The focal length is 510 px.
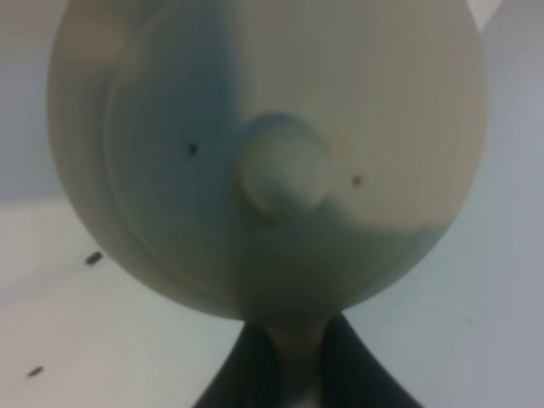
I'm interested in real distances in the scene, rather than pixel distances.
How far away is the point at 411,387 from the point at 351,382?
303 mm

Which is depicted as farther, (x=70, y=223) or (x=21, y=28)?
(x=70, y=223)

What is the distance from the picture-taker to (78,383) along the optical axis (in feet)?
0.898

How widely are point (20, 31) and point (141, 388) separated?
257 millimetres

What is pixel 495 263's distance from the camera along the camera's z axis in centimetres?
32.3

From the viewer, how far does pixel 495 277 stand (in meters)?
0.326

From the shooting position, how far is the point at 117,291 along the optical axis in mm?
240

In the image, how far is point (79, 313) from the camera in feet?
0.762

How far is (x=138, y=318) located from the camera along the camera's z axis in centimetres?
26.9

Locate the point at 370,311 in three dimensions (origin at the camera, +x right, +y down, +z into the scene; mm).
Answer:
(67, 69, 343)

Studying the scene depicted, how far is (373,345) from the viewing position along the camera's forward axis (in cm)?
35.3

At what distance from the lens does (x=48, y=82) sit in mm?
144

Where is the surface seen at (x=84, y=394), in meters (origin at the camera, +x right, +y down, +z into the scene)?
(-0.103, 0.103, 0.286)

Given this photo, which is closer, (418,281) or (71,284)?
(71,284)

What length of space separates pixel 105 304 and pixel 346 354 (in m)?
0.173

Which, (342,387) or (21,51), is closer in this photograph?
(342,387)
